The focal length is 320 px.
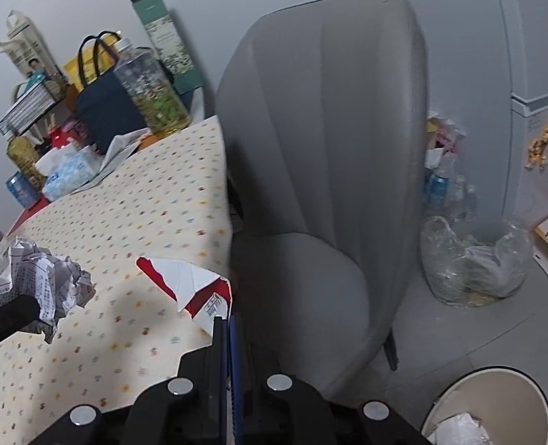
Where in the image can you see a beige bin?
(529, 408)

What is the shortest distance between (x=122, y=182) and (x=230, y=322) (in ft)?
1.591

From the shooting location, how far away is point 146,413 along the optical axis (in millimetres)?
60

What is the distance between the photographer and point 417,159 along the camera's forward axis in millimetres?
299

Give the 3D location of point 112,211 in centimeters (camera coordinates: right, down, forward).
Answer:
(-24.6, -1.9, 43.6)

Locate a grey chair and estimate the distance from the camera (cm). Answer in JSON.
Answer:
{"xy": [325, 179], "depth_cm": 57.0}

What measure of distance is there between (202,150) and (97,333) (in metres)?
0.327

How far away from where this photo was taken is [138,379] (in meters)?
0.203

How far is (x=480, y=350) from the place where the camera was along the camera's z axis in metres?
0.726

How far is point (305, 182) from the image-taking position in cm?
61.6

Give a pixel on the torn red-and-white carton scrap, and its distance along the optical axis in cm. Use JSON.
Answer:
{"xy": [191, 286], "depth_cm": 13.6}

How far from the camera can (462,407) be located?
1.471ft

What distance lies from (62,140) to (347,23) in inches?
27.38

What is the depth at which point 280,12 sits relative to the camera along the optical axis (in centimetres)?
50.1

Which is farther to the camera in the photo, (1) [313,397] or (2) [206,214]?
(2) [206,214]

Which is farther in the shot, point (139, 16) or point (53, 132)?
point (139, 16)

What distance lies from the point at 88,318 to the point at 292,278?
1.350 ft

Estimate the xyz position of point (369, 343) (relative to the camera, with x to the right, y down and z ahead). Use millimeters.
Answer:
(160, 189, 465)

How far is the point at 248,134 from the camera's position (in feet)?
2.026

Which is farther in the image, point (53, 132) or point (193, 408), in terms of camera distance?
point (53, 132)
